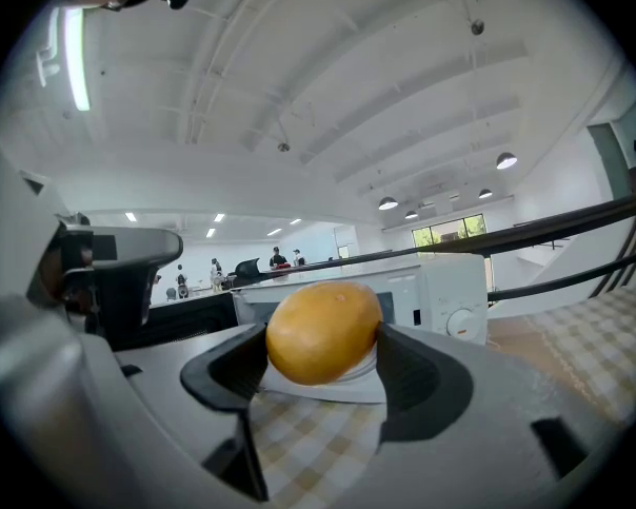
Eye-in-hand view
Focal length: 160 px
What's the distance to the spot at (185,140) from the camera position?
1.85 m
Distance of the spot at (215,126) from the lens?
1.97 m
Between the spot at (371,228) and the spot at (250,199), which is at greater depth?
the spot at (371,228)
From where this photo was taken, how far away is the spot at (217,153)?
2.46 m
Measure the straight-line distance from the spot at (250,199) to the spot at (371,228).
5.06 m
